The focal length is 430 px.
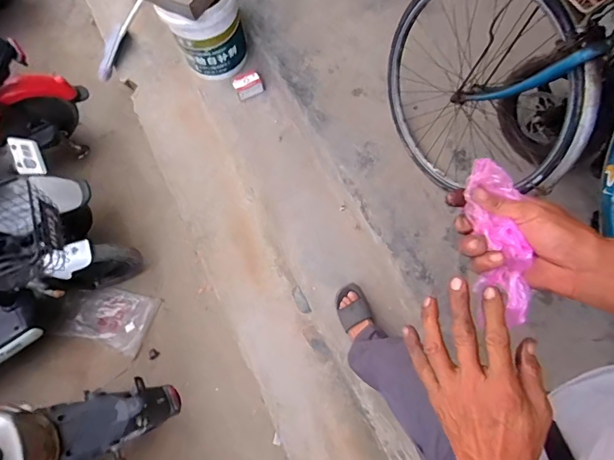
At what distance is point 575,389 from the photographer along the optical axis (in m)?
0.538

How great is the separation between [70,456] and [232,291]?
716 mm

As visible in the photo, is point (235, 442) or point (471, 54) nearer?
point (471, 54)

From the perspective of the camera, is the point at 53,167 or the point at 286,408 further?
the point at 53,167

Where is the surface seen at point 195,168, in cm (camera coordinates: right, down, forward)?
(-47.1, -25.7, 179.8)

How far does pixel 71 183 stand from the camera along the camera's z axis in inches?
64.11

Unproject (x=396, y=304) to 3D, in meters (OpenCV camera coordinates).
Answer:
(0.290, 0.241, 1.381)

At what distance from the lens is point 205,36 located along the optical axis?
1.582 m

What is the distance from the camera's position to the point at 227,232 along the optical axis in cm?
170.5

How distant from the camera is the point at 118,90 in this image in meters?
2.170

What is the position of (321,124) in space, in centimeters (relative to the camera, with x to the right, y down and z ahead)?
(5.4, -39.4, 159.1)

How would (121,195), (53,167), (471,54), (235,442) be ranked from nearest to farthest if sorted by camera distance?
1. (471,54)
2. (235,442)
3. (53,167)
4. (121,195)

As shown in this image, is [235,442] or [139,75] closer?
[235,442]

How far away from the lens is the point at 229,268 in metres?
1.678

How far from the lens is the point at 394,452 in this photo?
130.3cm

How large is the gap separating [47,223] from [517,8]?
1.403 meters

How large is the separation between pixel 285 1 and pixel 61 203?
3.897 feet

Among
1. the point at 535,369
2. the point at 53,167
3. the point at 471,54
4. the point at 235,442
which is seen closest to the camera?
the point at 535,369

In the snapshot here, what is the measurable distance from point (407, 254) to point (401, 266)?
1.68 inches

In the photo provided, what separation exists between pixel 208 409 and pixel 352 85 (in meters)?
1.368

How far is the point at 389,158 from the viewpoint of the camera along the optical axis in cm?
147.3

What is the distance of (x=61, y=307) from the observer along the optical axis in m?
1.811

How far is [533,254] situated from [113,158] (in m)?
2.158
